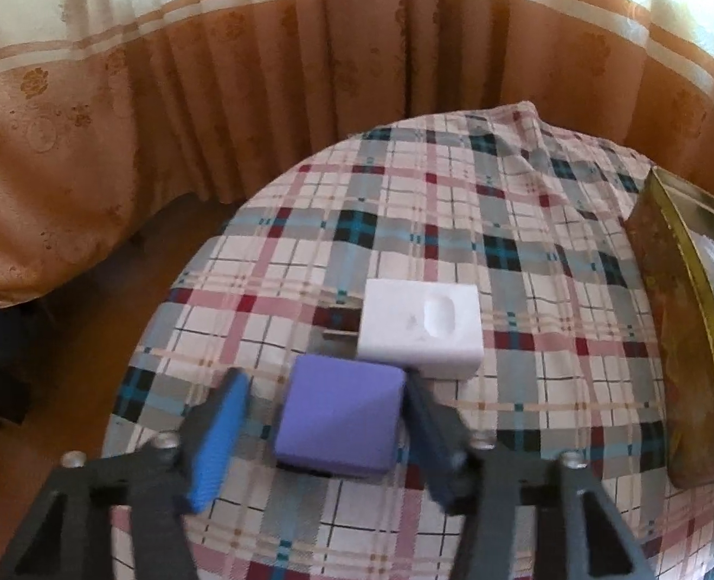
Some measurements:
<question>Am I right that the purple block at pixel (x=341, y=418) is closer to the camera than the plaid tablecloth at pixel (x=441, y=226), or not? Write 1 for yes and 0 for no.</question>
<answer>1</answer>
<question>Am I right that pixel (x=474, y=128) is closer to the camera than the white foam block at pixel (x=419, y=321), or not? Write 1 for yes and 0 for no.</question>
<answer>0</answer>
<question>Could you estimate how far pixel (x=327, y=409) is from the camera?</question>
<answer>10.1 centimeters</answer>
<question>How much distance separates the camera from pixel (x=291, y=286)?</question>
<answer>14.8 centimeters</answer>
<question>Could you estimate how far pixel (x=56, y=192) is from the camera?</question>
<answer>54.9 centimeters</answer>
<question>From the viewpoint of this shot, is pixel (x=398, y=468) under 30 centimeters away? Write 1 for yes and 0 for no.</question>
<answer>1</answer>
